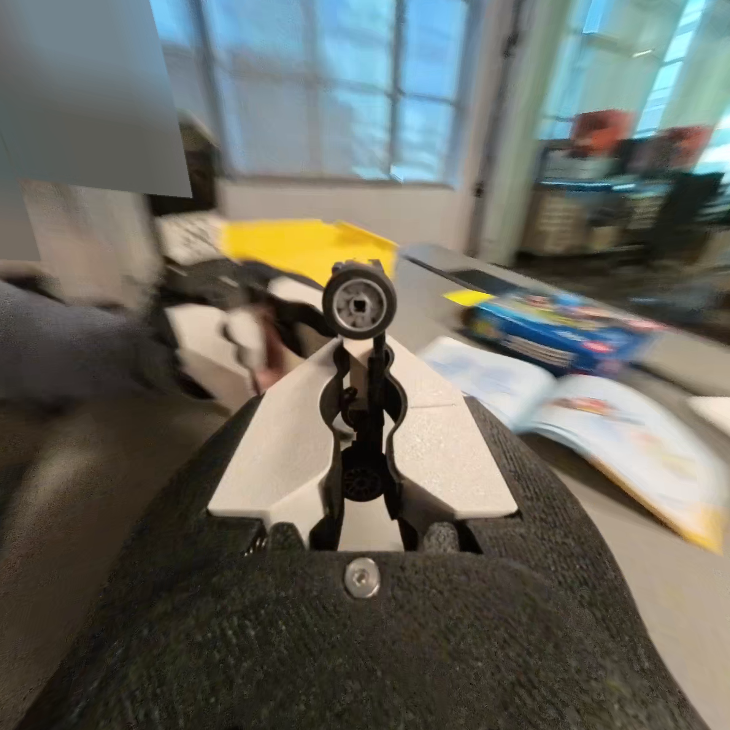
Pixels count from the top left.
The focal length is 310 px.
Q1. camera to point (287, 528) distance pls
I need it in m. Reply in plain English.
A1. Close to 0.06 meters.

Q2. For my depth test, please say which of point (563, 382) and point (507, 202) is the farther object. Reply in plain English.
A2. I think point (507, 202).

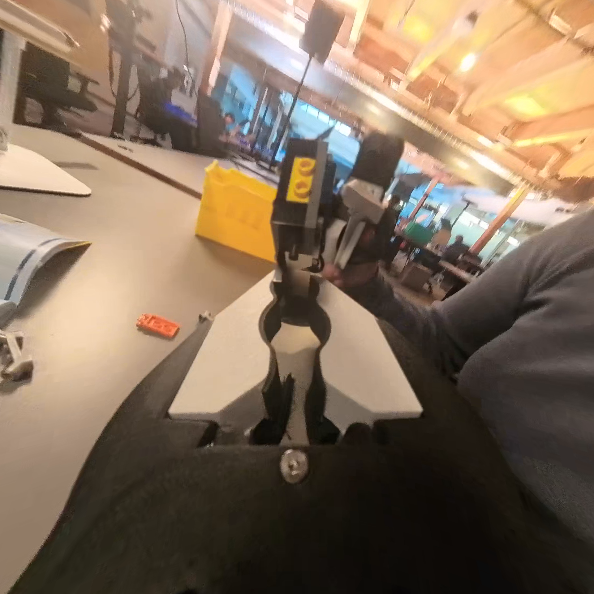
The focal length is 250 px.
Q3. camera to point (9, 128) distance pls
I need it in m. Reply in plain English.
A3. Close to 0.34 meters.

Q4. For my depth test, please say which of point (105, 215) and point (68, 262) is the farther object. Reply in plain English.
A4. I think point (105, 215).

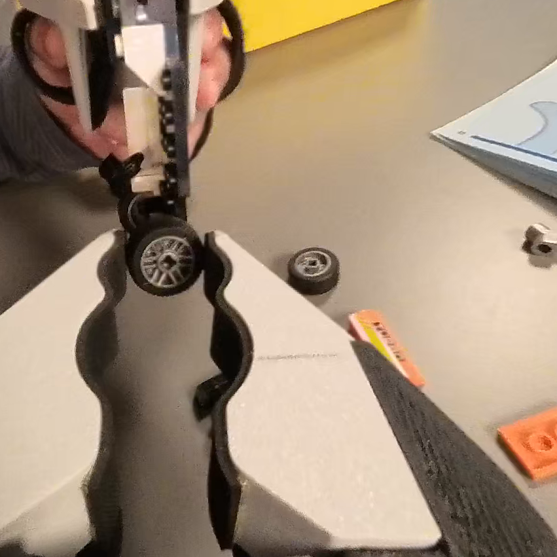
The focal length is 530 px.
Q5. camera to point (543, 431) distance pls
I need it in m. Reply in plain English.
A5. Close to 0.18 meters.

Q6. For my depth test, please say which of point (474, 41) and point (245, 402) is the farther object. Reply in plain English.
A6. I think point (474, 41).

